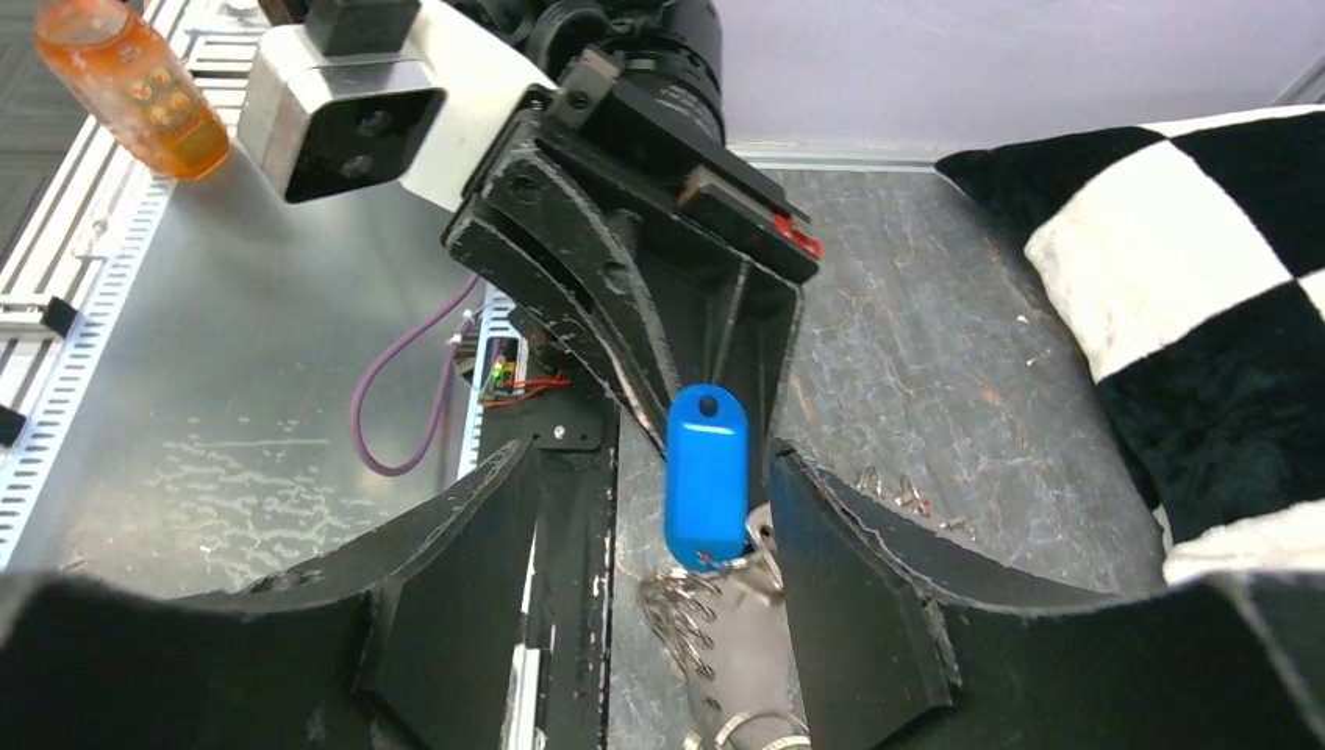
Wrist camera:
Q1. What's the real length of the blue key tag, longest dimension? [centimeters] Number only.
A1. 4.8

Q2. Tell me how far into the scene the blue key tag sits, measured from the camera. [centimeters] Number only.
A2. 17.6

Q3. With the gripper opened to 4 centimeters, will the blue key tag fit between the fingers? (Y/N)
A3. Y

